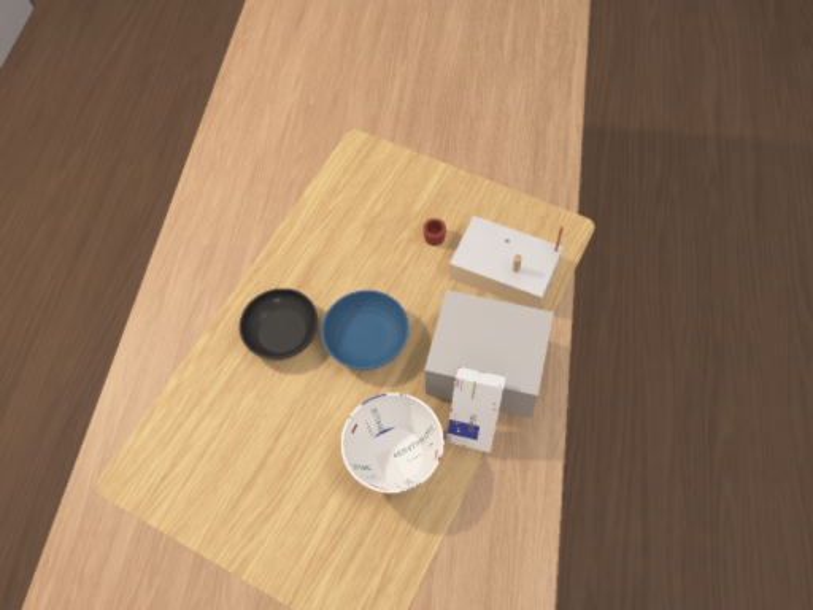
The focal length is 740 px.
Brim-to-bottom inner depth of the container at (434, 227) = 1.8 cm
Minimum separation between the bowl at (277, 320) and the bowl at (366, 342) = 0.7 cm
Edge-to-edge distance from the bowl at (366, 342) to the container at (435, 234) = 10.8 cm
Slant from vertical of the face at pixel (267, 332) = 89°
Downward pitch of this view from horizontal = 62°
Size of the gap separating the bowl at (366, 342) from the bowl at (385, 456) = 5.2 cm
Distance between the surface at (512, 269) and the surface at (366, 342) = 21.2 cm
